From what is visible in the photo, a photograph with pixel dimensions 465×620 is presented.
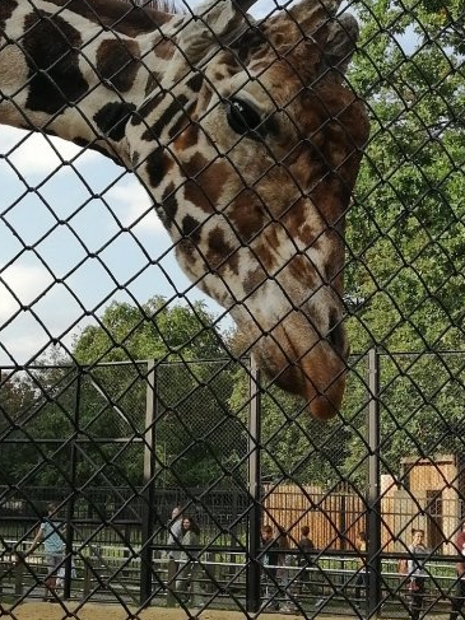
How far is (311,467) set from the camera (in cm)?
1401

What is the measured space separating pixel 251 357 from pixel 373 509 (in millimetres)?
822

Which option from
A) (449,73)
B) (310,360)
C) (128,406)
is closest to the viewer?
(449,73)

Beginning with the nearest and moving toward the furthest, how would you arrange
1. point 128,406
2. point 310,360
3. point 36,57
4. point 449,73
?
point 449,73 → point 310,360 → point 36,57 → point 128,406

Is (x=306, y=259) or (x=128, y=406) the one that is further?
(x=128, y=406)

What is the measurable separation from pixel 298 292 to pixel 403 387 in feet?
30.8

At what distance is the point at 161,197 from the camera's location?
2782 millimetres

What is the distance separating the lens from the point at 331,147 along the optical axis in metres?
3.19

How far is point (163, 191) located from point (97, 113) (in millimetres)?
1375

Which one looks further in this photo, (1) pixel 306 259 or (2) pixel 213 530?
(2) pixel 213 530

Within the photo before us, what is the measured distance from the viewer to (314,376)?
284 centimetres

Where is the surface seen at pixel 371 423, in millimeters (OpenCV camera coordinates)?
(1458, 1189, 12536)

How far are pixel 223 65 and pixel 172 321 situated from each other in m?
26.0

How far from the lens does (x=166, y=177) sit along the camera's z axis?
3.03 metres

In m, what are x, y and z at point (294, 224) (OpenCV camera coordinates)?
(0.16, -0.22, 3.08)

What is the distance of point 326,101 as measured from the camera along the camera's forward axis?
2988mm

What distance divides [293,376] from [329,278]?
27 centimetres

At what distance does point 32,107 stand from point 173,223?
2.05 feet

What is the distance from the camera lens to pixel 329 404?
2.75 m

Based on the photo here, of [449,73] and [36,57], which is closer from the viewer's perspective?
[449,73]

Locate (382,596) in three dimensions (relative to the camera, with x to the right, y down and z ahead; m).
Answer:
(0.38, 0.72, 3.01)

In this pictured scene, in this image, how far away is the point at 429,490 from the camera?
12.0 m

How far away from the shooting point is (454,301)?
14419mm
